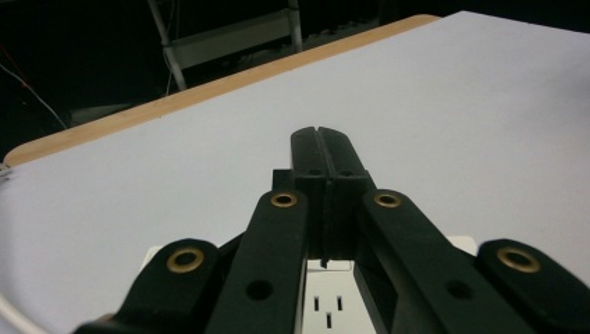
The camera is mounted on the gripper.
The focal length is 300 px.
How far into the scene is the point at (100, 78), counting from the camera?
A. 316.8 centimeters
B. 1018.8 centimeters
C. 568.1 centimeters
D. 176.7 centimeters
D
Work out how far the point at (277, 206) is from the camera's viewpoint.
A. 31.3 centimeters
B. 63.7 centimeters
C. 15.3 centimeters
D. 7.5 centimeters
D
From where the camera sits, does the point at (454, 25) lie nearer than the point at (137, 270)?
A. Yes
B. No
B
